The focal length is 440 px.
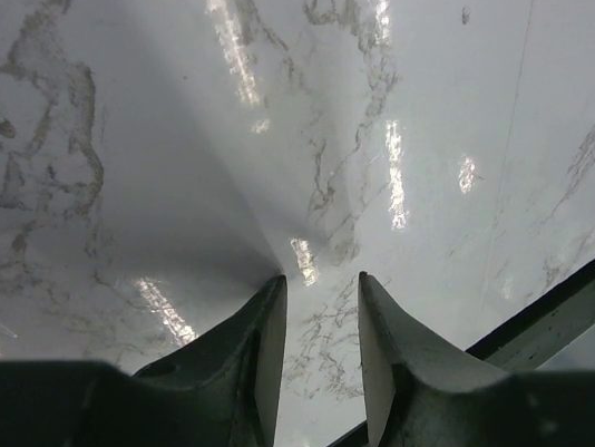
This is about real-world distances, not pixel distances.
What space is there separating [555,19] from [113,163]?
14.3 cm

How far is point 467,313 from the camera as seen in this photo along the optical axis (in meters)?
0.255

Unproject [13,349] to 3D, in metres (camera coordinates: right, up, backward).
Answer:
(-0.073, -0.033, -0.116)

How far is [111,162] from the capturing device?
0.325ft

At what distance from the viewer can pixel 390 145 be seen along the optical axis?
138mm

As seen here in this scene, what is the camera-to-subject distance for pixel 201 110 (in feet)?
0.333

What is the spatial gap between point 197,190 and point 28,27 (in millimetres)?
49

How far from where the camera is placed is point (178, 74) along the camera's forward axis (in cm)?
9.4

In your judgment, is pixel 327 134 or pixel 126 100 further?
pixel 327 134

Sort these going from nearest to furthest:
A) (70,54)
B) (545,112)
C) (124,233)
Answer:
(70,54) < (124,233) < (545,112)

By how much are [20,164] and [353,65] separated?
0.260 ft

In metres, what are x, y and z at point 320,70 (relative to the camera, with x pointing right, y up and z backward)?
(0.006, 0.038, -0.110)

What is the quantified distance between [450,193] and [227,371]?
0.128 meters

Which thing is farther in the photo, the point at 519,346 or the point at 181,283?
the point at 519,346

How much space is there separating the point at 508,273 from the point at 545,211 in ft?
0.149

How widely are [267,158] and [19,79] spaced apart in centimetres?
5.7

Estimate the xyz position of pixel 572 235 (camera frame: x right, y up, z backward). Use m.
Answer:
(0.176, -0.008, -0.267)

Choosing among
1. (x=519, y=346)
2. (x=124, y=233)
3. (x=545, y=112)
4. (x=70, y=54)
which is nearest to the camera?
(x=70, y=54)

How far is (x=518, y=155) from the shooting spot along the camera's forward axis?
0.585ft

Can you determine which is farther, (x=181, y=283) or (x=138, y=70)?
(x=181, y=283)

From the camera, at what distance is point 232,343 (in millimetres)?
88

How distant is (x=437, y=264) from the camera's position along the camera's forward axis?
0.200 m

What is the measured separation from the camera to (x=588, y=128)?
0.194 meters
